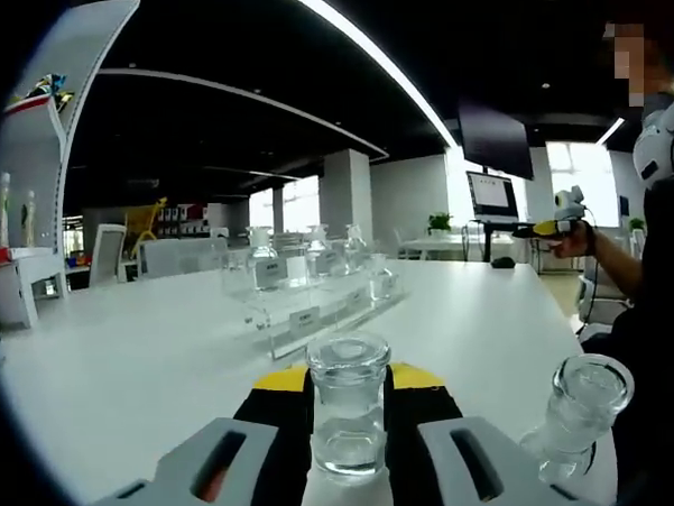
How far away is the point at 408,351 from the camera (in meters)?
0.255

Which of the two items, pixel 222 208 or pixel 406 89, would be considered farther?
pixel 222 208

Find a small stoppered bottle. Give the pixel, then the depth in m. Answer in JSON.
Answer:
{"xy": [347, 402], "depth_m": 0.089}

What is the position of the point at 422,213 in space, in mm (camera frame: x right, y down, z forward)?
(1933, -894, 5109)

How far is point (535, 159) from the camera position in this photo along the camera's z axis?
3.370 m

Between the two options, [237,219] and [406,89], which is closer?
[406,89]

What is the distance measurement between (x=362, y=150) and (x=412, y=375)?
535.6cm

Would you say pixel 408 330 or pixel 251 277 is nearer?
pixel 251 277

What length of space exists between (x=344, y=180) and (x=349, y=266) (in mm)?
4444

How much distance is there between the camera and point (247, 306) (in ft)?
0.906

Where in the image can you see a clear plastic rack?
(319, 309)

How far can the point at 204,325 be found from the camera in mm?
346

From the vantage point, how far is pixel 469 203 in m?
4.457

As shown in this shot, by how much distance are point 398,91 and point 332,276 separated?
11.614ft

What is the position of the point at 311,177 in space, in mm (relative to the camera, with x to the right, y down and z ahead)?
(-660, -1890, 5763)

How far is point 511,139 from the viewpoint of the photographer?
906 millimetres

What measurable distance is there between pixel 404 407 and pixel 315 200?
5.813 metres

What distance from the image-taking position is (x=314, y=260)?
1.242 ft

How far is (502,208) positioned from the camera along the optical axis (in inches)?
38.43

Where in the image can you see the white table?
[149,359]
